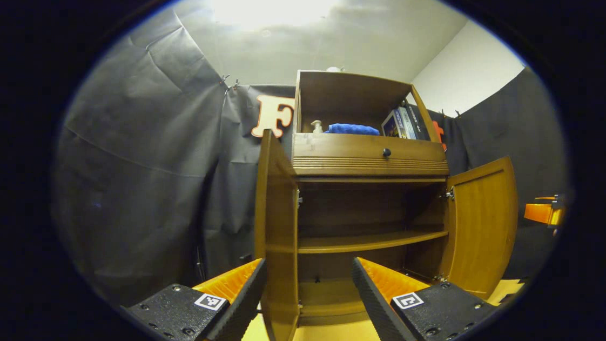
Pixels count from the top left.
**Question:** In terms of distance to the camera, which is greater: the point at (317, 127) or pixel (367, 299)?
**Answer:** point at (317, 127)

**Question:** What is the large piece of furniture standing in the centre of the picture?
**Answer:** It is a wooden cabinet.

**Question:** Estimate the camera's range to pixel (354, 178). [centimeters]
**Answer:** 44.0

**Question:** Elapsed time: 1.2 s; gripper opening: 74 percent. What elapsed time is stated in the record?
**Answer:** The stated elapsed time is 1.2 s.

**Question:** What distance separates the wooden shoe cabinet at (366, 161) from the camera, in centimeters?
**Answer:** 45.0

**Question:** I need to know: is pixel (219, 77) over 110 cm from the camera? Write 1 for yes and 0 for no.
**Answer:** 0

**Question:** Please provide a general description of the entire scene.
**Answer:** The scene shows a piece of brown furniture with its two doors open and its lower shelves visible, set against dark draped sheeting. Some items, including a blue one, rest in the open compartment at the top. Two gripper fingers with orange inner surfaces and printed markers extend into view from the bottom.

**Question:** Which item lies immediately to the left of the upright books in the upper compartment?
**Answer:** A blue, cloth-like item

